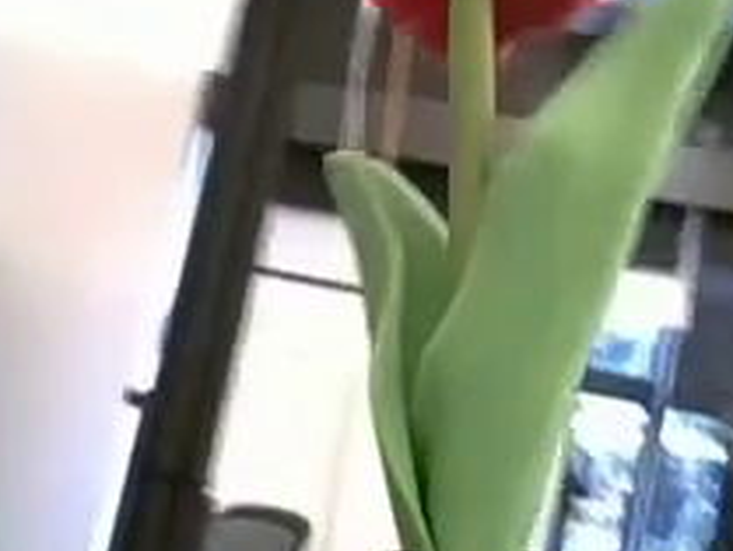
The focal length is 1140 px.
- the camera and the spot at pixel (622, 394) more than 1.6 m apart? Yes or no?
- Yes
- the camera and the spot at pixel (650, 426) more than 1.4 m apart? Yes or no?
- Yes
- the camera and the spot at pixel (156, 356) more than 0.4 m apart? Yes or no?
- Yes
